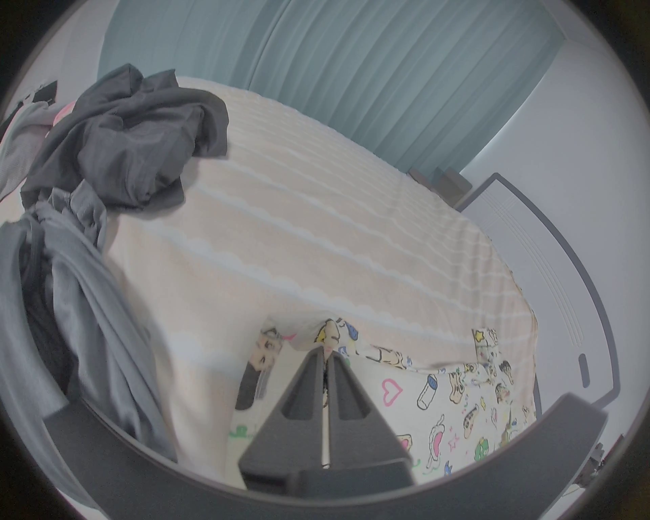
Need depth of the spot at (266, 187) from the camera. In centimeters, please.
roughly 23 centimeters
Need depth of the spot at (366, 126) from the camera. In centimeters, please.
roughly 100 centimeters
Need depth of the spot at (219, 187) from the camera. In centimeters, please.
roughly 19 centimeters
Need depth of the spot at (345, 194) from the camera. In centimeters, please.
roughly 33 centimeters
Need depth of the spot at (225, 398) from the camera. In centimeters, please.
roughly 8 centimeters
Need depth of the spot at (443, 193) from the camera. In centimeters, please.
roughly 119 centimeters
